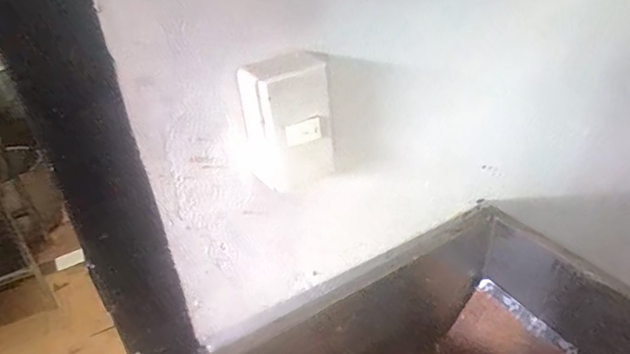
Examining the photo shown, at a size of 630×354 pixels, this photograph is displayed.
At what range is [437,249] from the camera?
27.18 inches

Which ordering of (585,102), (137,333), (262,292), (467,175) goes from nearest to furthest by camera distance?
(137,333)
(262,292)
(467,175)
(585,102)

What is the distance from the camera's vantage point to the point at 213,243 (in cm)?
52.2

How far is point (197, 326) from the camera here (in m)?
0.563

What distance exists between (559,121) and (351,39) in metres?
0.468

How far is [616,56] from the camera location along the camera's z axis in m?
0.834

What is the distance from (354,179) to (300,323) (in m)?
0.193

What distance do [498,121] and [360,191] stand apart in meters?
0.268

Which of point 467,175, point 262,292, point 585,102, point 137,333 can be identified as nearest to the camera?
point 137,333

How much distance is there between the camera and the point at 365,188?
1.990 ft

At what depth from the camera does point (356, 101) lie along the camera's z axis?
0.529 metres

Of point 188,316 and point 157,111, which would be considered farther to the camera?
point 188,316

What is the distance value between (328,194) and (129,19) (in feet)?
0.982

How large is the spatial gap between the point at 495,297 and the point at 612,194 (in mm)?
487

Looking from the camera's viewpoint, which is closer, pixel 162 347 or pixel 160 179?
pixel 160 179

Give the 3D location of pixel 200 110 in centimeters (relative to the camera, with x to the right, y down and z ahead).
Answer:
(-10.9, -6.4, 44.9)

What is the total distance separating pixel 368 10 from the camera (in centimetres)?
54.5

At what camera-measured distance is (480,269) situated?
0.779 meters

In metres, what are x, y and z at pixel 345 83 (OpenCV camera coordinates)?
(0.033, -0.102, 0.507)

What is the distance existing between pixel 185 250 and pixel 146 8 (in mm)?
248

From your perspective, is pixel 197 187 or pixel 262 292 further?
pixel 262 292

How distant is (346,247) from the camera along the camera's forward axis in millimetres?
638

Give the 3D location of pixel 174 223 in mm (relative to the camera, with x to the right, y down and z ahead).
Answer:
(-145, 48, 482)
